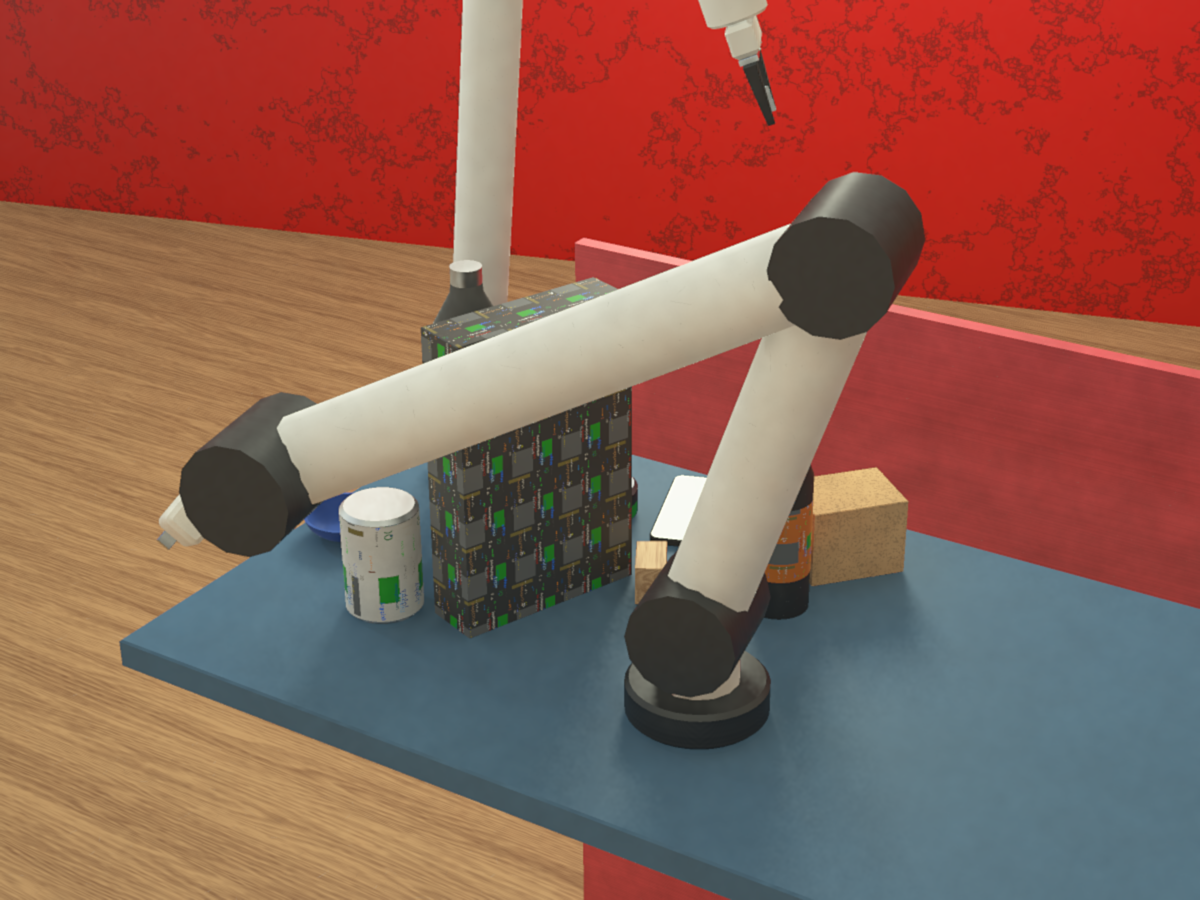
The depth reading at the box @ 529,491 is 6.0 ft.
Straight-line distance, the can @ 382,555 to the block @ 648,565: 0.8 ft.
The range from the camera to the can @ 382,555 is 6.1 ft.
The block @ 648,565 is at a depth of 6.2 ft.
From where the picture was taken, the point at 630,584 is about 6.4 ft away.
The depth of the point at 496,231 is 6.7 ft.
